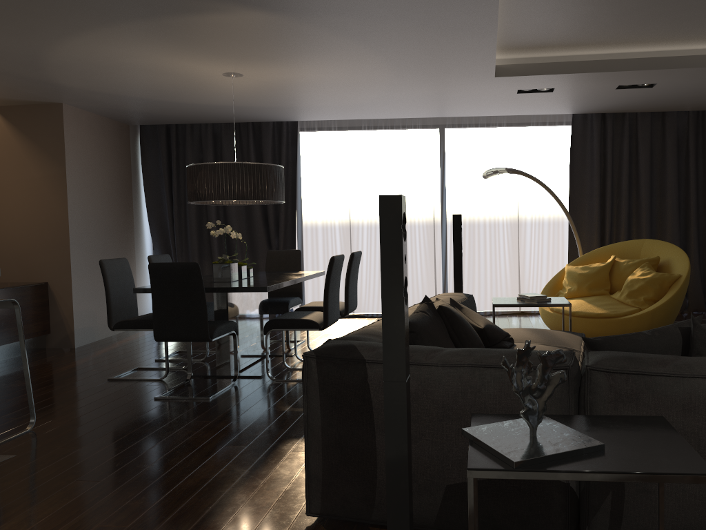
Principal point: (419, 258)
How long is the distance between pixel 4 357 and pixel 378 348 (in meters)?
5.05

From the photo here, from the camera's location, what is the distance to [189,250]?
25.2 ft

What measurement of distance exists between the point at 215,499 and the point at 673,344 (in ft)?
6.67

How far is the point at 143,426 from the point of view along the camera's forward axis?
144 inches

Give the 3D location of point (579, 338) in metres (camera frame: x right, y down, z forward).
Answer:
(1.09, 0.54, 4.13)

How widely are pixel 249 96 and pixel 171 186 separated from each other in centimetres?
242

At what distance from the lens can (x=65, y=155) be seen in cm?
616

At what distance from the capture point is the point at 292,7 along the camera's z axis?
3644 mm

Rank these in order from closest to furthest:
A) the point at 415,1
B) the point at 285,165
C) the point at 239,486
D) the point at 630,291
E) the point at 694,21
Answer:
the point at 239,486 → the point at 415,1 → the point at 694,21 → the point at 630,291 → the point at 285,165

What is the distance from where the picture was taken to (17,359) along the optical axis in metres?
5.73

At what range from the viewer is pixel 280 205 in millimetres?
7710

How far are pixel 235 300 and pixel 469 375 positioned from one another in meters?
3.25

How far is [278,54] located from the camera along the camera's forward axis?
4.61m

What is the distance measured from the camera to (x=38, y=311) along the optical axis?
612cm

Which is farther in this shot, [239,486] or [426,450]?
[239,486]

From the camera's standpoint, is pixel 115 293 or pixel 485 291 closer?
pixel 115 293

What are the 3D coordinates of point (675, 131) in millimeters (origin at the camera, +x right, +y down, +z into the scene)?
(3120, -1554, 7400)

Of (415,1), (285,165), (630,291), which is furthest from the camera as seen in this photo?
(285,165)

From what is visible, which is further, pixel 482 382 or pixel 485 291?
pixel 485 291

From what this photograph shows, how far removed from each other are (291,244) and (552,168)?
3520mm

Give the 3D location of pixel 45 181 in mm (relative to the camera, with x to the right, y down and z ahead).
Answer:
(-3827, -795, 6199)

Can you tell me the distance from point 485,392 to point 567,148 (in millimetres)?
6161

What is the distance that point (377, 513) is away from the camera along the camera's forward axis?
7.62 feet
